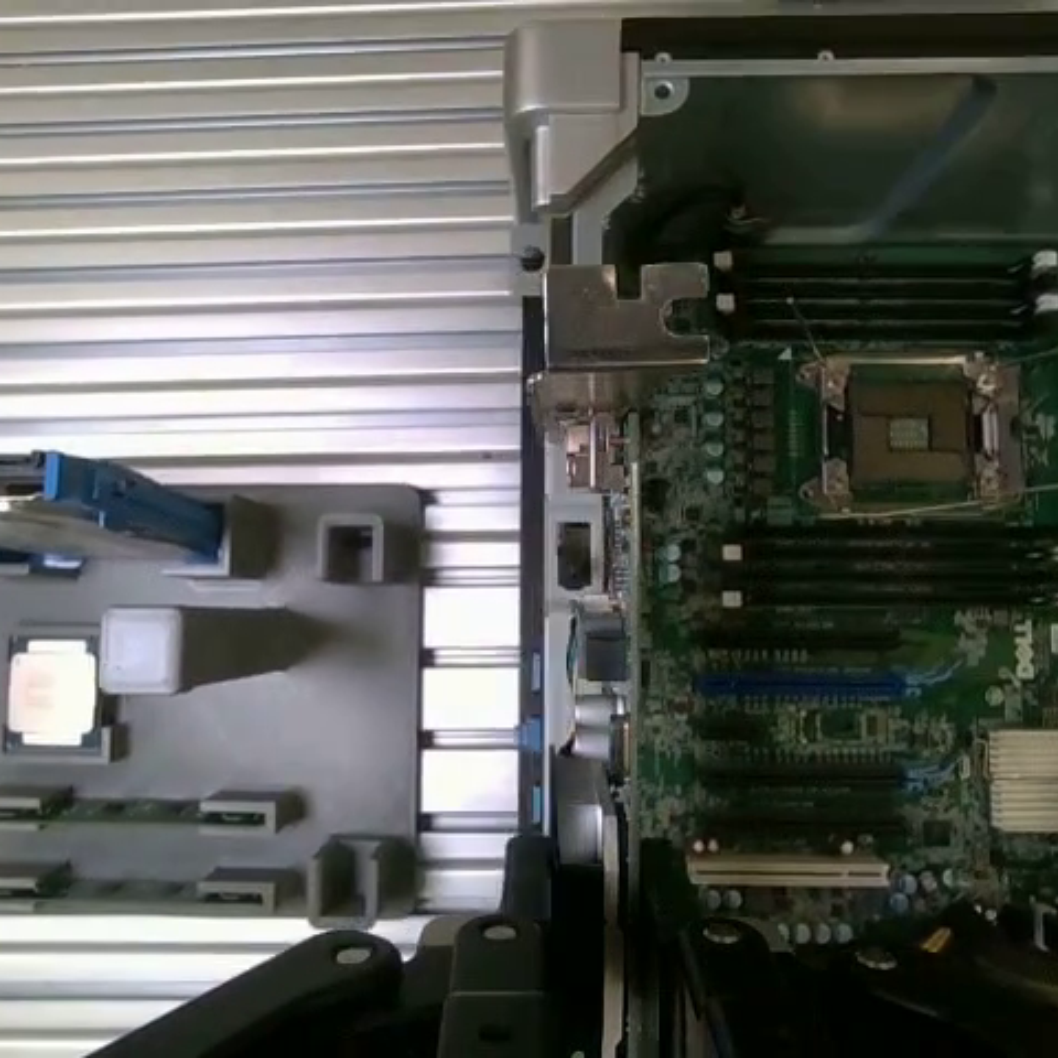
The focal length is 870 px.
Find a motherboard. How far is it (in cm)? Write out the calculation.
Pixel: (935, 638)
Opposite edges: (929, 247), (929, 911)
Apparent size = 911 - 247 = 664 px
True size ~ 30.6 cm
Depth = focal length * true size / apparent size = 870 * 30.6 / 664 = 40.1 cm
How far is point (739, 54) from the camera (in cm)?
27.4
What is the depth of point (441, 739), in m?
0.42
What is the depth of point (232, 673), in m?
0.34
